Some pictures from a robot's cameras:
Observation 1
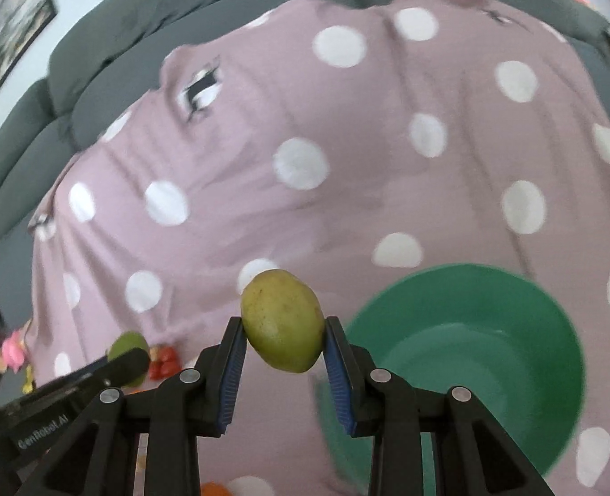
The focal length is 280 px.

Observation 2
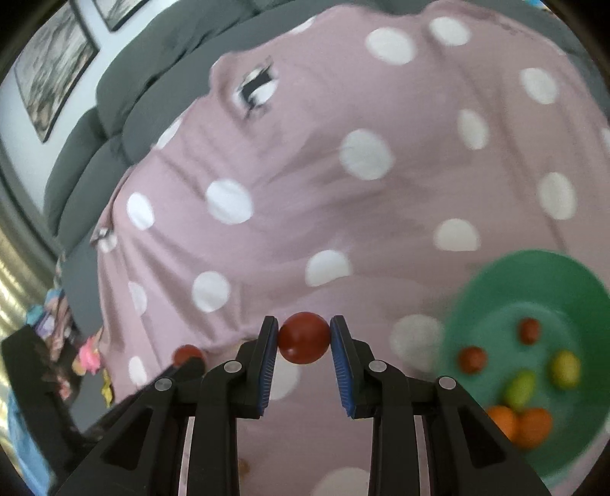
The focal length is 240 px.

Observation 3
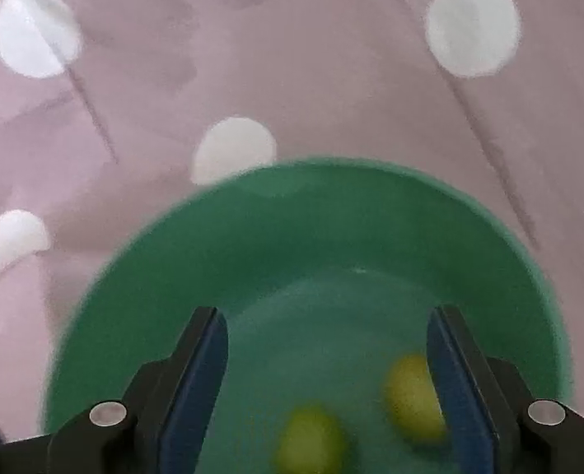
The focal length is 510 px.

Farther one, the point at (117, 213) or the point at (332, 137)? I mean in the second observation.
point at (117, 213)
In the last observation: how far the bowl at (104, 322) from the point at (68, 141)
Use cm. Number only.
20.2
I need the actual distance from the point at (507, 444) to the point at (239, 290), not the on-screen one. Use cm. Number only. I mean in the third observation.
21.1
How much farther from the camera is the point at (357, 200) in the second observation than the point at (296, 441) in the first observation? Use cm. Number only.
11.0
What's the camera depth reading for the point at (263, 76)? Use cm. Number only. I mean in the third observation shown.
37.5
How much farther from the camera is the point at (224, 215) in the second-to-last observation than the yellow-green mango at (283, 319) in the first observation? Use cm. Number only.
22.8
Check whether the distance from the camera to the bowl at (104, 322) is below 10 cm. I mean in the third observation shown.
No
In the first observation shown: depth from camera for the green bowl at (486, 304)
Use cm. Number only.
22.0
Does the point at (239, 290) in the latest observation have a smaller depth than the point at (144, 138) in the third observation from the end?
Yes
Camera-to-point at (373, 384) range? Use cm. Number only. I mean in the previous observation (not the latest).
7.3
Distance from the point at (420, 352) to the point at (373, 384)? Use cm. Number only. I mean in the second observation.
17.0
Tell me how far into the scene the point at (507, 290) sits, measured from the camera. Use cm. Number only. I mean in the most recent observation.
18.3
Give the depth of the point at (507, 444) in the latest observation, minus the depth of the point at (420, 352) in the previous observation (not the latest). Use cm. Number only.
-13.4
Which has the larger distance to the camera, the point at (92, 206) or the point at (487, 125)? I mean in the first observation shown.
point at (92, 206)
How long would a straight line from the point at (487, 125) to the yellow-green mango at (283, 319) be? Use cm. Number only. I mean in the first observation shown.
39.1
